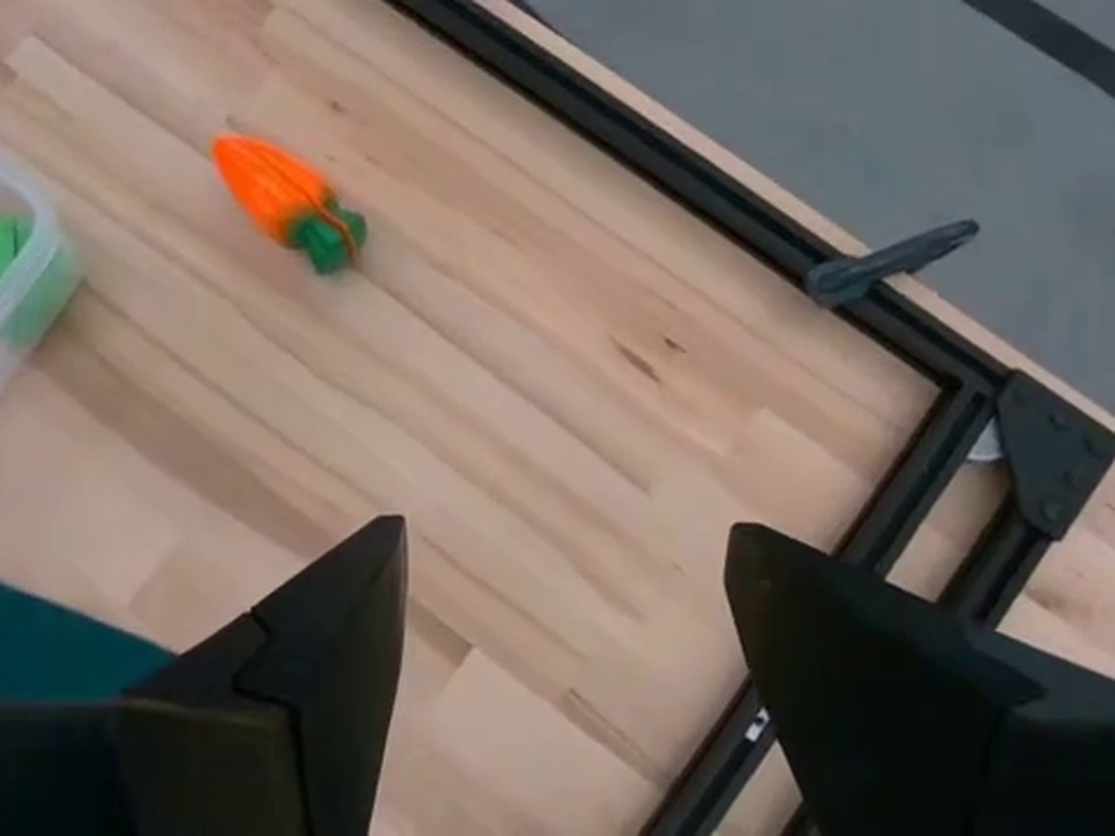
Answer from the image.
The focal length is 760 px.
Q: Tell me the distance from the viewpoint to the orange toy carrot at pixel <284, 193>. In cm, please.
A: 37.2
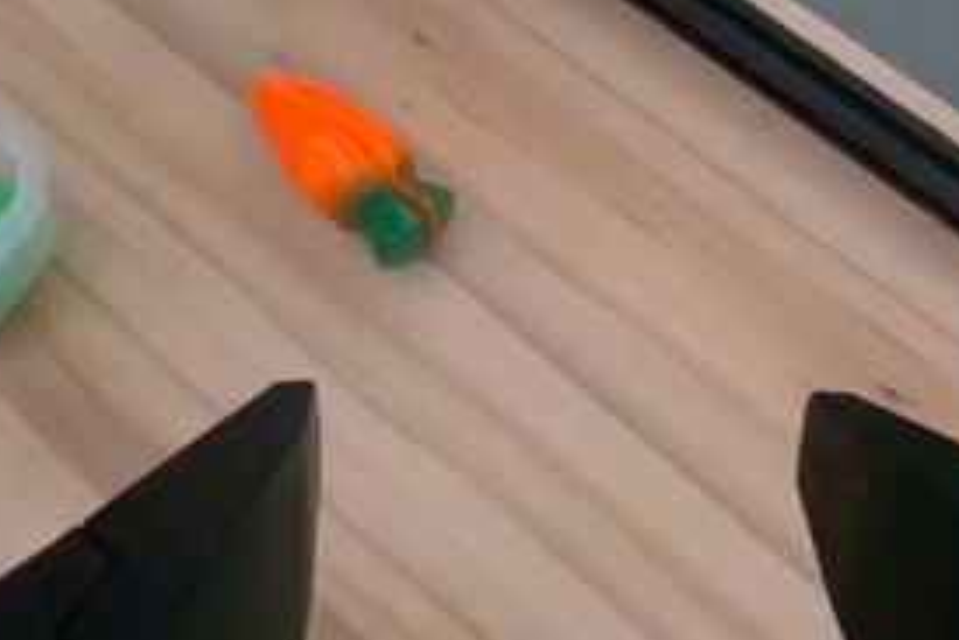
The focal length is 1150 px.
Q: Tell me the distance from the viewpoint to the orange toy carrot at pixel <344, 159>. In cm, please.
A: 40.9
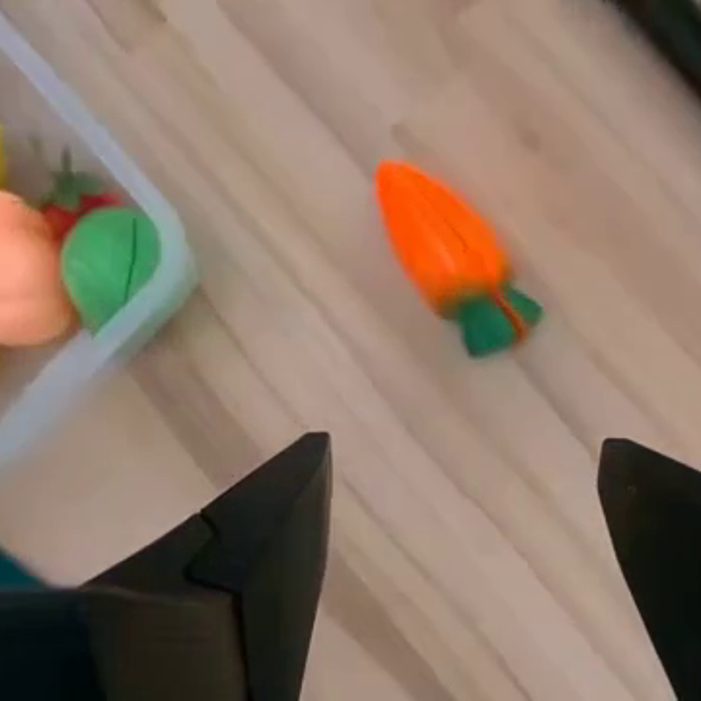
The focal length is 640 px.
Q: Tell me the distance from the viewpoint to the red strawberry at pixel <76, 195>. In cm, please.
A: 27.3
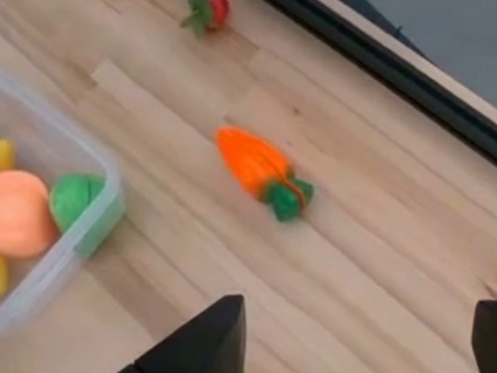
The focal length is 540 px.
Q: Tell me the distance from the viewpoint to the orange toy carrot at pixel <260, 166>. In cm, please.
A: 40.6
